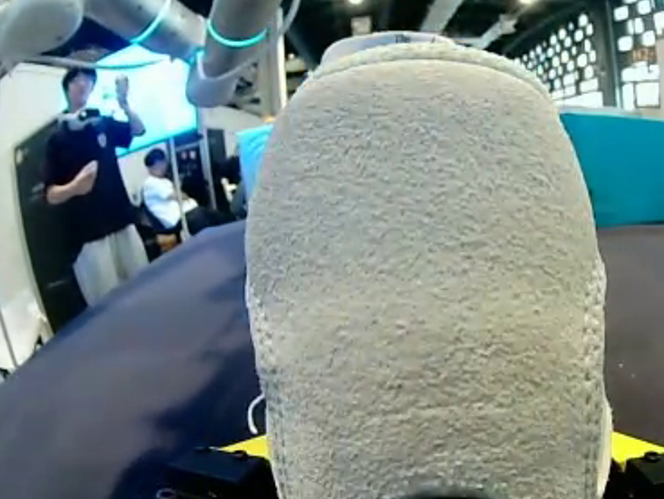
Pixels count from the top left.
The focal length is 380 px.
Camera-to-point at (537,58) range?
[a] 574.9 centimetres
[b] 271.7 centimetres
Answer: a
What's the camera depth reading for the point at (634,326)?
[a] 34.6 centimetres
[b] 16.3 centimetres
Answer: b
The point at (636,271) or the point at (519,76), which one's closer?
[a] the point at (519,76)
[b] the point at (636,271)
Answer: a
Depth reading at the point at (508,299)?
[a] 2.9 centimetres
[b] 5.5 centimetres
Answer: b
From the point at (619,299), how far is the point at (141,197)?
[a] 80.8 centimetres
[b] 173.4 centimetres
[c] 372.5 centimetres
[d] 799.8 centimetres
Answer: c
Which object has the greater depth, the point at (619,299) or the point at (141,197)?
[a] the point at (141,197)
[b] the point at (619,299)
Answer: a
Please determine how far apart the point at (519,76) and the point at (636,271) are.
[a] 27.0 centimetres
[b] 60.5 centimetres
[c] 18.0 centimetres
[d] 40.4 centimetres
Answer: a
